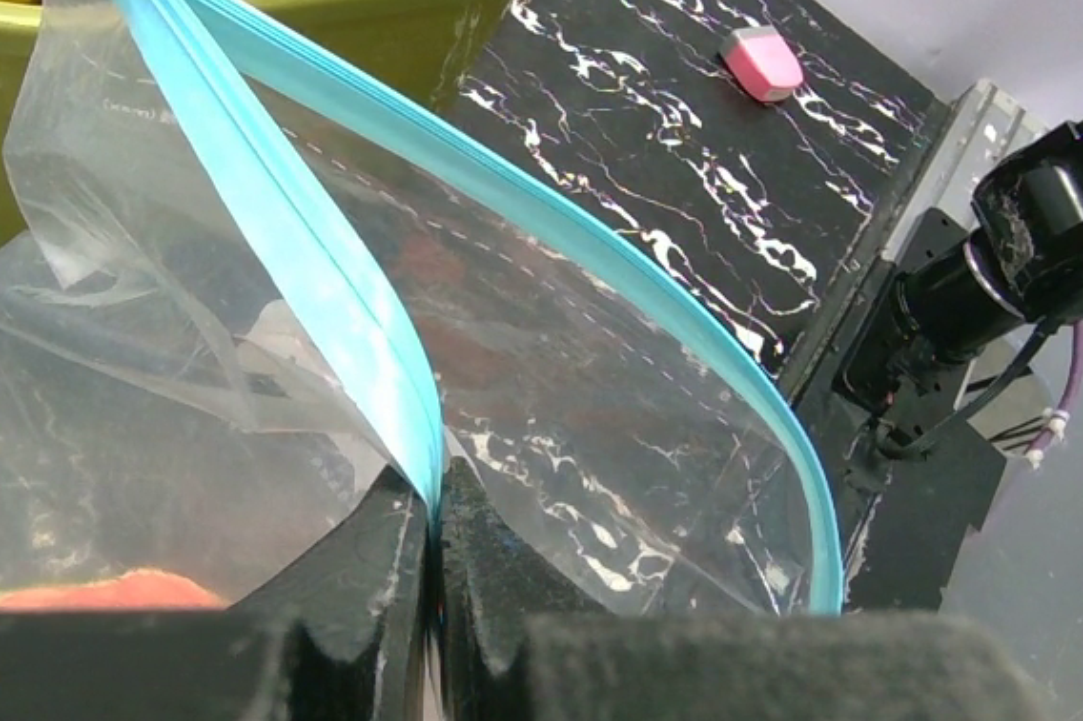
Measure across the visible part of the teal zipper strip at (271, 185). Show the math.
Real size ≈ 1.3 cm
Edge pixels: (231, 214), (303, 164)
Size in the image = √((303 − 231)² + (214 − 164)²) = 88 px
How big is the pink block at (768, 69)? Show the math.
Real size ≈ 5.9 cm
Edge pixels: (736, 30), (788, 93)
Size in the image = √((788 − 736)² + (93 − 30)²) = 82 px
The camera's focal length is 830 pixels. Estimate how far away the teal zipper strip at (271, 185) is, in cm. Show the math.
Distance from the camera = focal length × real size ÷ size in the image = 830 × 1.3 ÷ 88 = 12.3 cm
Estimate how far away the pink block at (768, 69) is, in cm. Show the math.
Distance from the camera = focal length × real size ÷ size in the image = 830 × 5.9 ÷ 82 = 59.7 cm
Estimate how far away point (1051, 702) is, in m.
0.432
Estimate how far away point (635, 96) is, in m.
0.544
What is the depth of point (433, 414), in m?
0.120
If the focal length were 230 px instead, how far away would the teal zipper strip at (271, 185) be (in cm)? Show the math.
Distance from the camera = focal length × real size ÷ size in the image = 230 × 1.3 ÷ 88 = 3.4 cm
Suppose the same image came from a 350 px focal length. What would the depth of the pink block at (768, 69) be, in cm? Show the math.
Distance from the camera = focal length × real size ÷ size in the image = 350 × 5.9 ÷ 82 = 25.2 cm
